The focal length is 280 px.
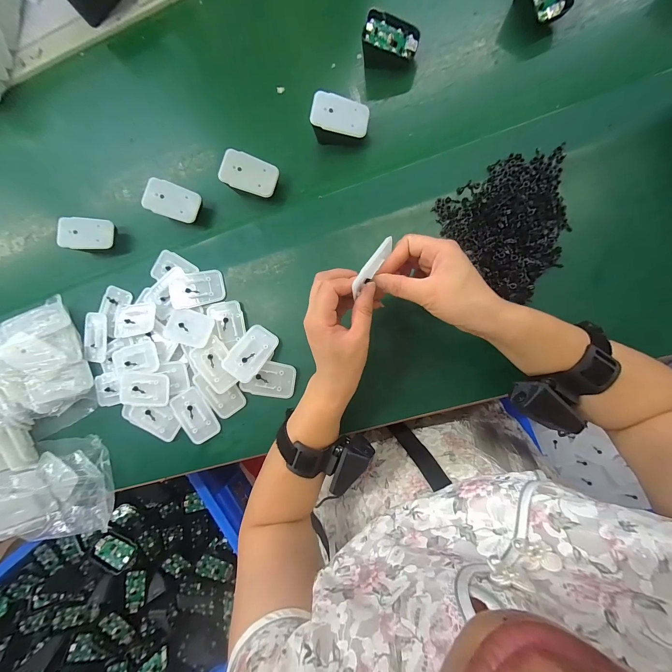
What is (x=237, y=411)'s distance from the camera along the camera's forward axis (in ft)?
1.204

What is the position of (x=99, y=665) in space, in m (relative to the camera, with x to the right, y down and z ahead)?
(-0.386, 0.538, 0.462)

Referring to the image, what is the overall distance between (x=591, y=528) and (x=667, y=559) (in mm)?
32

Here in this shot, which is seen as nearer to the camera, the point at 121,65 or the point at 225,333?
the point at 225,333

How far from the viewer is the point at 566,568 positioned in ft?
0.579

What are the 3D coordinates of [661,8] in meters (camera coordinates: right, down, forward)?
(0.368, -0.369, 0.320)

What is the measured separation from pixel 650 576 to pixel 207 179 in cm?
55.7

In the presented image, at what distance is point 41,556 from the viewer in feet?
1.654

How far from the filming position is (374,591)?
7.86 inches

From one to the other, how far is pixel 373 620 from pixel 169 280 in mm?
399

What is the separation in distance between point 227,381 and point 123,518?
38.2 centimetres

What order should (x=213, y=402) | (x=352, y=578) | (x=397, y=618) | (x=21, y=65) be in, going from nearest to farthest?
1. (x=397, y=618)
2. (x=352, y=578)
3. (x=213, y=402)
4. (x=21, y=65)

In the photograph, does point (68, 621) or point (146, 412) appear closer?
point (146, 412)

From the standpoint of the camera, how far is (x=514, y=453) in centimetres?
34.3

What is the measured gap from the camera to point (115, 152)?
586mm

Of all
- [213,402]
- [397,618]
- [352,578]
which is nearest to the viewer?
[397,618]

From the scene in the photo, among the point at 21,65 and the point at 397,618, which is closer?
the point at 397,618

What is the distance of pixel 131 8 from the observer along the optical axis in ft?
1.415

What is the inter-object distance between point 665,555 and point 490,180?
34.8 centimetres

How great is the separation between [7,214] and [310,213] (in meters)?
1.324

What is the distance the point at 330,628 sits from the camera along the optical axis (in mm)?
181

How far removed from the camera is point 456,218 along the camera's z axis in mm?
336

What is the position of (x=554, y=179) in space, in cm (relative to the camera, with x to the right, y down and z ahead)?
(24.3, -17.4, 31.6)
